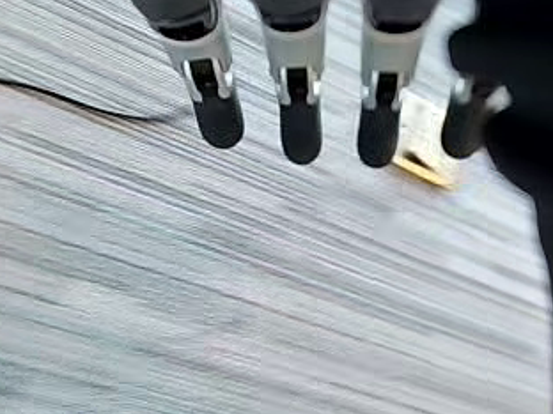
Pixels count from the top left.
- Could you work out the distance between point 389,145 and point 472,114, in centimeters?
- 5.7 centimeters
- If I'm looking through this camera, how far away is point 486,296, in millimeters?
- 753 millimeters
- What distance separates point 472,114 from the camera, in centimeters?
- 15.1 centimeters
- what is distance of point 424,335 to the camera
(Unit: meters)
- 0.709 meters
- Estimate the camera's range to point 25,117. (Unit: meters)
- 0.625 meters
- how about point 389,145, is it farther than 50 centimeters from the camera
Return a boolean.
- false
